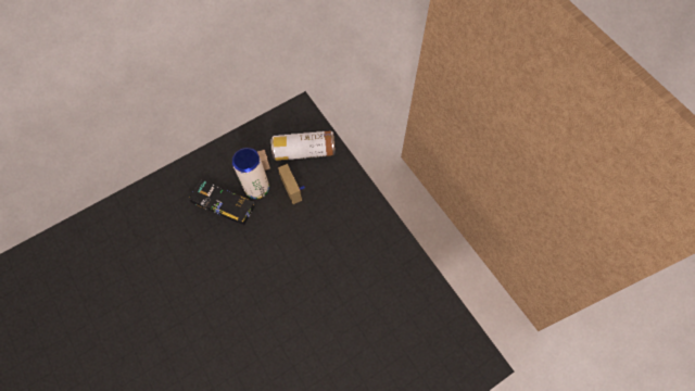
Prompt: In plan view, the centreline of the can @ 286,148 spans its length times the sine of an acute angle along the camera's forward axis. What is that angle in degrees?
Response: 5

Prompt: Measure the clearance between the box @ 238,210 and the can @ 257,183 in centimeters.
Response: 1.1

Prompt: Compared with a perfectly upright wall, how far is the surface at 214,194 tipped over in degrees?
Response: 90

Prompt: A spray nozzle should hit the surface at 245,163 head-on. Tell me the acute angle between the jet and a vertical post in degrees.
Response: 2

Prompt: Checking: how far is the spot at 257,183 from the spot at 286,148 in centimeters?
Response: 10.8

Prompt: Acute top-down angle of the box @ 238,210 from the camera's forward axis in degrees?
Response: 65

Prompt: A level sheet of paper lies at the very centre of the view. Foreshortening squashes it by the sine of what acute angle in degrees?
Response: 66

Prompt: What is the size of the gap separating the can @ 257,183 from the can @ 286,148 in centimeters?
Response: 4.2

